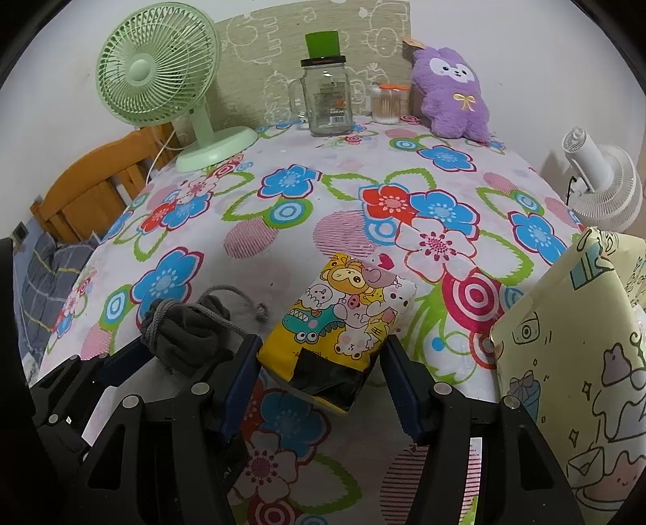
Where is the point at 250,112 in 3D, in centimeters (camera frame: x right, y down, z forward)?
(-15.4, -35.9, 44.4)

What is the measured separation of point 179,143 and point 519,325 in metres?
0.68

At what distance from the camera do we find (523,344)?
85 mm

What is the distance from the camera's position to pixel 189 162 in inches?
14.22

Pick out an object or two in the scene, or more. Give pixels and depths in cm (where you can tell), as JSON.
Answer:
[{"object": "purple plush toy", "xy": [450, 93], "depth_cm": 28.8}, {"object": "yellow cartoon-print tissue pack", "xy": [347, 315], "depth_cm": 11.2}, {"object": "pale yellow printed box", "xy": [573, 364]}, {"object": "white fan", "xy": [606, 182]}]

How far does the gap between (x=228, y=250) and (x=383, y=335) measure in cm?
16.0

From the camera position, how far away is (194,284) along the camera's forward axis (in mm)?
190

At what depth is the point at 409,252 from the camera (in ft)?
0.60

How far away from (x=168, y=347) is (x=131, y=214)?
1.074ft

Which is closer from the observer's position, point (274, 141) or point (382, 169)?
point (382, 169)

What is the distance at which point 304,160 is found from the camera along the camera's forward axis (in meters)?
0.31

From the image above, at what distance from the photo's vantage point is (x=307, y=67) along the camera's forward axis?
10.97 inches

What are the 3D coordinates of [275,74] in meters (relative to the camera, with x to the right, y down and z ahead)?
(-0.093, -0.413, 0.378)

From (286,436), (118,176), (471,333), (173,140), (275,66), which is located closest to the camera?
(286,436)

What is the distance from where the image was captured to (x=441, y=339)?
0.446 ft

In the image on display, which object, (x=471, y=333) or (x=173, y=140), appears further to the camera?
(x=173, y=140)

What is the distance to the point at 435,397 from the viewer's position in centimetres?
6.9

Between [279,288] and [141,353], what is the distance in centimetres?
10.9
